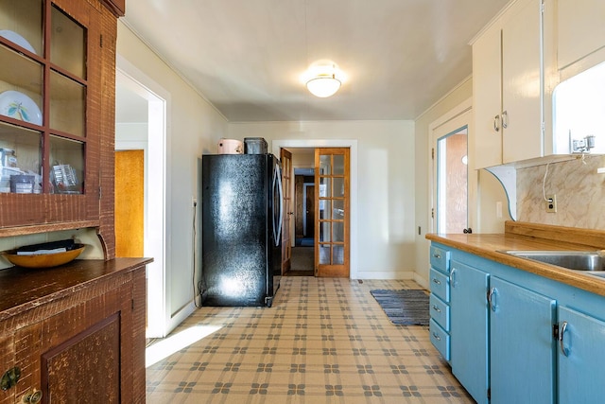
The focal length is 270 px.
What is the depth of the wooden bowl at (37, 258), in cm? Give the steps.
Edge pixels: (0, 254), (85, 247)
Actual size ~ 32.7 cm
Size in pixels = sqrt((85 - 0)**2 + (254 - 247)**2) = 85 px
Depth = focal length * actual size / size in pixels = 270 * 32.7 / 85 = 103.9 cm
